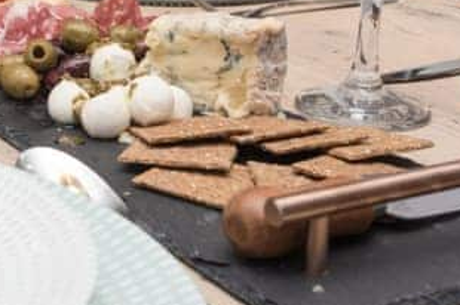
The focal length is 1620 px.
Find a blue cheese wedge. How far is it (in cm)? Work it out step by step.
Location: (221, 61)
Opposite edges: (147, 39), (284, 79)
Size in pixels = √((284 − 147)² + (79 − 39)²) = 143 px
Actual size ≈ 9.2 cm
Distance = focal length × actual size ÷ size in pixels = 1620 × 9.2 ÷ 143 = 104.2 cm
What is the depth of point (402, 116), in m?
1.054
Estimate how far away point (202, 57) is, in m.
1.050
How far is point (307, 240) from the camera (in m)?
0.850
